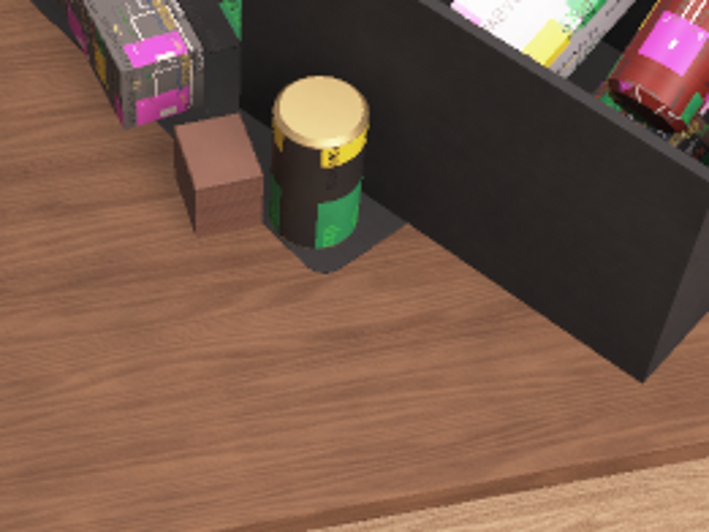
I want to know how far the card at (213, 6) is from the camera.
Close to 1.41 meters.
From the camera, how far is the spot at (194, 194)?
Its depth is about 1.23 meters.
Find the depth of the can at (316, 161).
About 1.19 meters.
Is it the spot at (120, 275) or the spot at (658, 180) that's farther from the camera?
The more distant is the spot at (120, 275).
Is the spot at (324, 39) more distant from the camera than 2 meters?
no
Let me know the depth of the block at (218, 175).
1.23 meters.
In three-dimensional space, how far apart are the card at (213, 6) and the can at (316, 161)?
Approximately 0.28 meters.
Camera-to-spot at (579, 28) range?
Maybe 1.12 meters.
